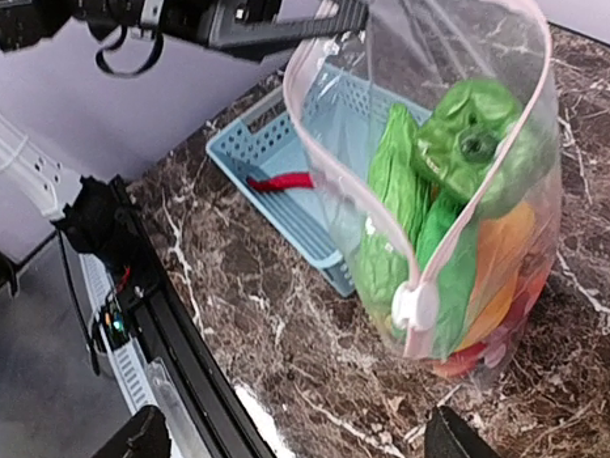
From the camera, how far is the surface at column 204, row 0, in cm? approximately 21.2 centimetres
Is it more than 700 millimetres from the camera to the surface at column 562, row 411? no
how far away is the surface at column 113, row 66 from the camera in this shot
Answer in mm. approximately 672 millimetres
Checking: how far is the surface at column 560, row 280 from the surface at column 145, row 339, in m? approximately 0.490 metres
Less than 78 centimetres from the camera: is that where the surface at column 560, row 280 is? yes
